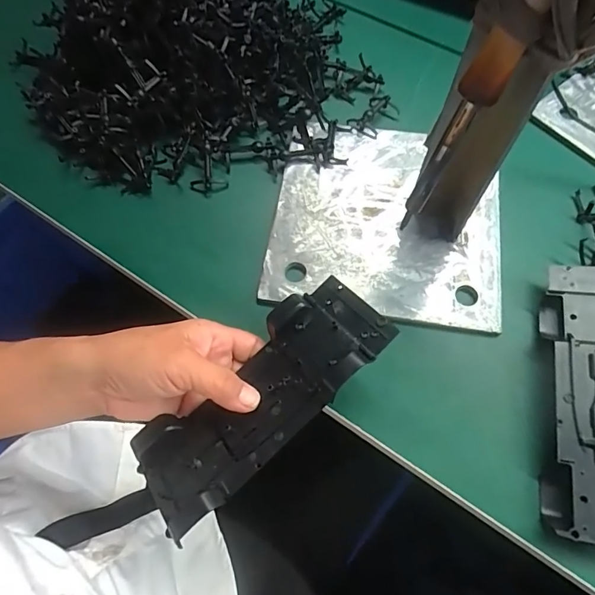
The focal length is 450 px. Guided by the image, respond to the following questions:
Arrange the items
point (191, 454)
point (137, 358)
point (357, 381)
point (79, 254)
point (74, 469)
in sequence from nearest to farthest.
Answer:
point (137, 358)
point (191, 454)
point (357, 381)
point (74, 469)
point (79, 254)

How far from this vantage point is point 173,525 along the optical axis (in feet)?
0.89

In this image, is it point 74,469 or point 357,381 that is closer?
point 357,381

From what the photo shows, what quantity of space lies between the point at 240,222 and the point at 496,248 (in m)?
0.23

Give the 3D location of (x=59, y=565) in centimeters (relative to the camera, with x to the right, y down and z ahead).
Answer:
(-16.5, 18.5, 30.9)

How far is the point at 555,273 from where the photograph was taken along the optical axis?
35.7cm

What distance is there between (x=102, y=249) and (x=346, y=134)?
254 mm

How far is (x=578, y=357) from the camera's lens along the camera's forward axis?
0.32 meters

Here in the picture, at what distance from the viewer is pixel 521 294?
371 millimetres

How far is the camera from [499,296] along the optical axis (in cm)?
36.7

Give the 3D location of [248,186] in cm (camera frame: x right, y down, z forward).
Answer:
(-4.7, -10.4, 42.1)

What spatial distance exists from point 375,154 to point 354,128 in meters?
0.04

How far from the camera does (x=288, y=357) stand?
31.4 cm

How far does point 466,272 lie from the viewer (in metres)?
0.38

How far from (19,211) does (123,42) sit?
2.262 ft

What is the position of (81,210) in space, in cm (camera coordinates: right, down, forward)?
(-20.1, -8.1, 41.6)

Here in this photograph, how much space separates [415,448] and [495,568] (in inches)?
21.26

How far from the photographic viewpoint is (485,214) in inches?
15.69

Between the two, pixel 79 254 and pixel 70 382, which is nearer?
pixel 70 382

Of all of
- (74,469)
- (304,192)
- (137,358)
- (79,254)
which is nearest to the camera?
(137,358)

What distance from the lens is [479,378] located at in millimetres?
344

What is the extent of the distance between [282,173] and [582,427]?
0.32 meters

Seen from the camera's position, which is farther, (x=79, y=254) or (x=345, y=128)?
(x=79, y=254)
